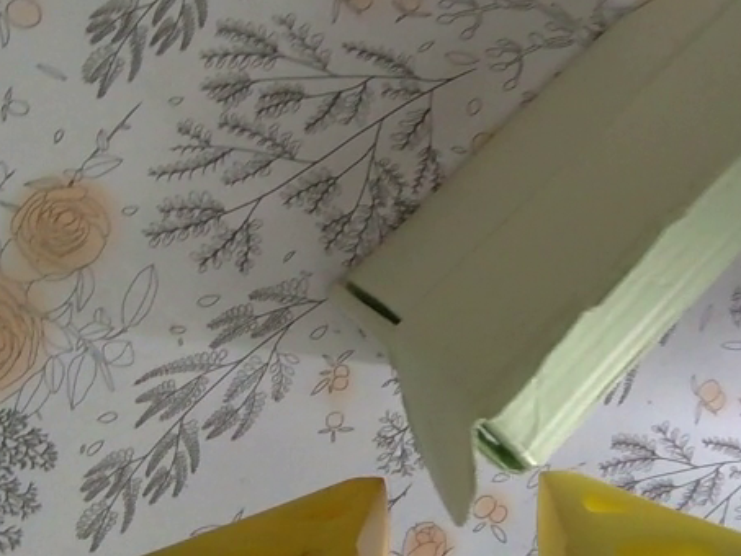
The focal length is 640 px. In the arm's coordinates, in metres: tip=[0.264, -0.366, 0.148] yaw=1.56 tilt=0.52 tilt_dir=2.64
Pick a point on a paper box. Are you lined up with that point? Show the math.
Paper box: at (627, 206)
Spot straight below the gripper: (364, 374)
Error right in the image ≈ 0.042 m
Error up in the image ≈ 0.047 m
Image right, in the arm's axes = (cos(yaw), sin(yaw)) = (cos(1.56), sin(1.56)) = (0.011, 1.000)
Image up, in the arm's axes = (-sin(yaw), cos(yaw)) = (-1.000, 0.011)
Move = error right · image right + error up · image up = 0.042 · (0.011, 1.000) + 0.047 · (-1.000, 0.011) = (-0.047, 0.043) m
Target = tip + move = (0.264, -0.366) + (-0.047, 0.043) = (0.217, -0.323) m
Distance to move = √((-0.047)² + 0.043²) = 0.064 m
Lined up (within 0.02 m)? 0.064 ≥ 0.02, so no
